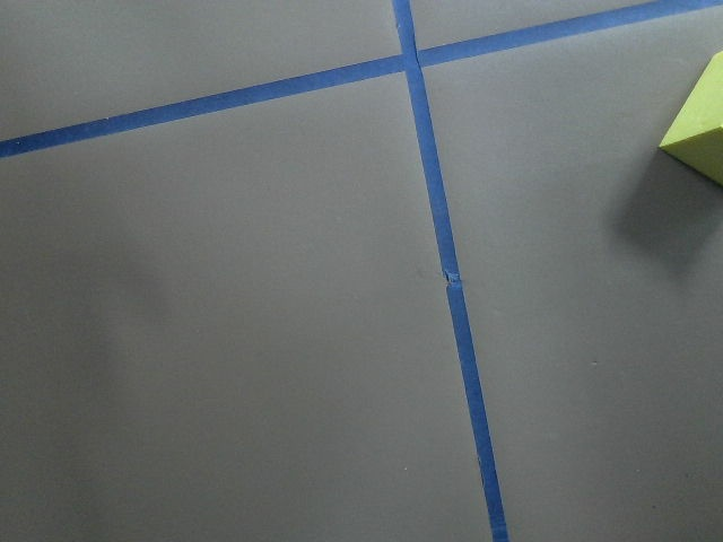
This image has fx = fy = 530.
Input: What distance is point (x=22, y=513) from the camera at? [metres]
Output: About 0.345 metres.
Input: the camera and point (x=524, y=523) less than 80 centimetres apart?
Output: yes
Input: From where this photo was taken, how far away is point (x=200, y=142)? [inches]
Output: Estimated at 12.7 inches.
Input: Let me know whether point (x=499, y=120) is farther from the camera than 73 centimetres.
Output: no
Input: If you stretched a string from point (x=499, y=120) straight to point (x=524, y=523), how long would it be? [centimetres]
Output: roughly 25.5 centimetres
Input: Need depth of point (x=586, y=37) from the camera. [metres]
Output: 0.312 metres.
